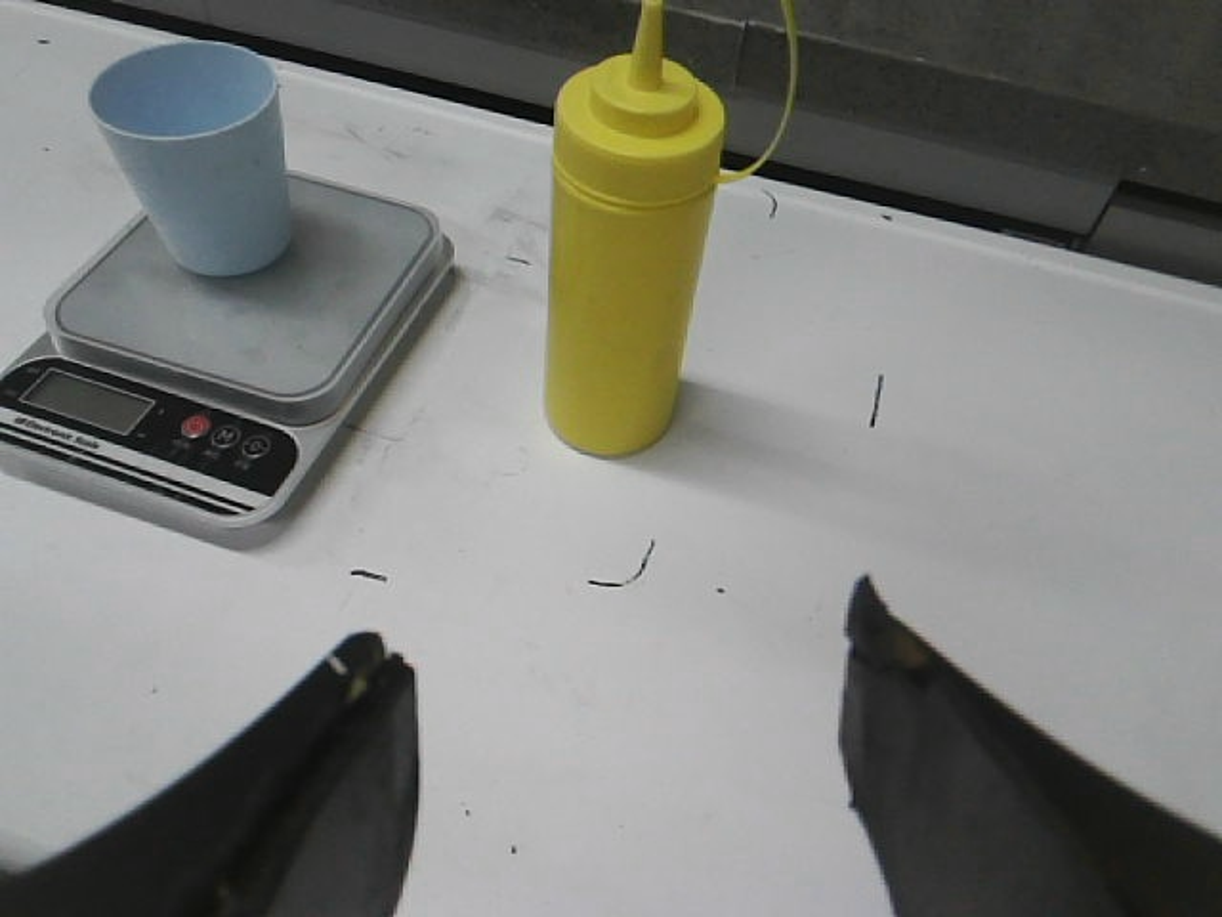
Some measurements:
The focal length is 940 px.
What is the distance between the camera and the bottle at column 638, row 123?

32.1 centimetres.

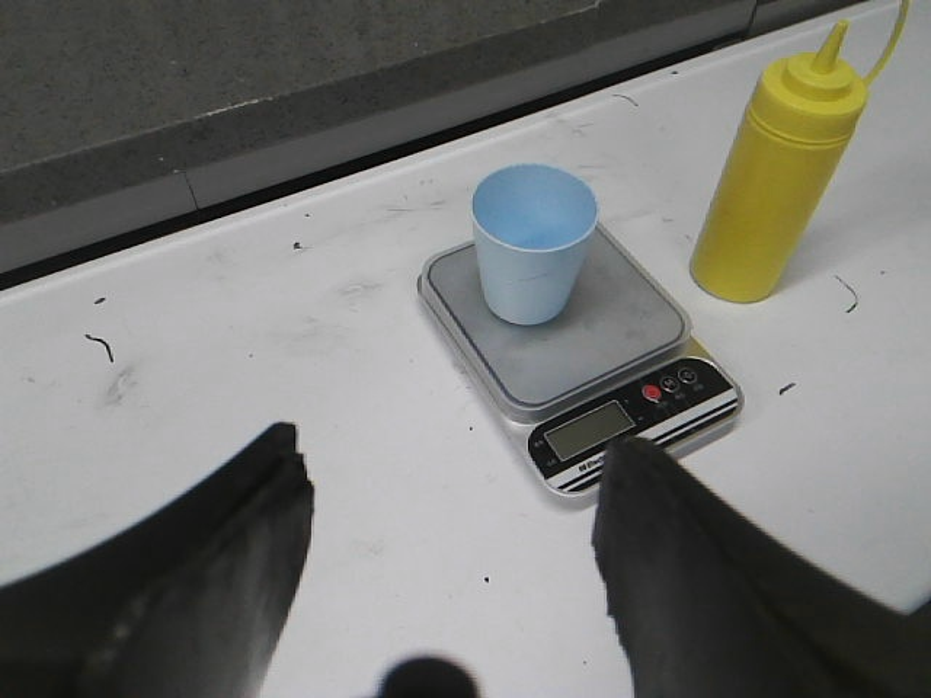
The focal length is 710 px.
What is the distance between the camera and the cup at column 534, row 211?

45.2 centimetres.

